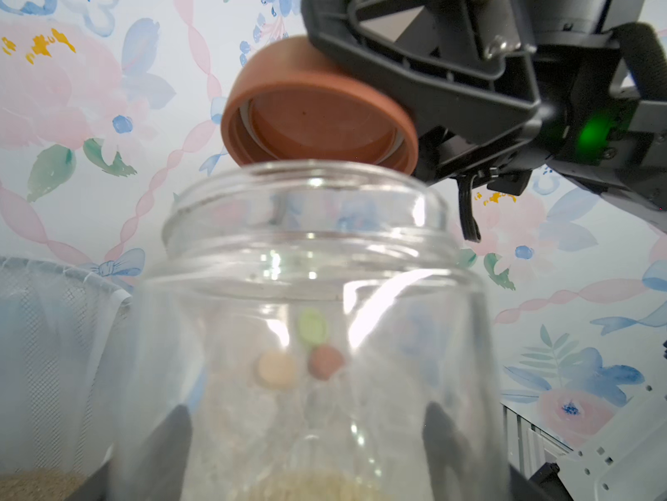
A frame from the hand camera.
### Estimate, in the real 3D scene, the distance from the spot at pixel (62, 192) to the spot at pixel (538, 411). Round it.
102 cm

### I'm trying to figure out if the spot at pixel (37, 48) or the spot at pixel (62, 192) is closer to the camera. Which?
the spot at pixel (37, 48)

### What's the distance from my viewpoint to the spot at pixel (538, 411)? Round it.
67 cm

### How far is it from the spot at pixel (507, 405) over to the spot at pixel (603, 231)? Round it.
41 cm

### How far away from the viewer does the spot at pixel (603, 231) sit? Round it.
57 cm

### Can you see whether the spot at pixel (507, 405) or the spot at pixel (15, 387) is farther from the camera?
the spot at pixel (507, 405)

### the depth at the spot at pixel (553, 277)? Round it.
61 cm

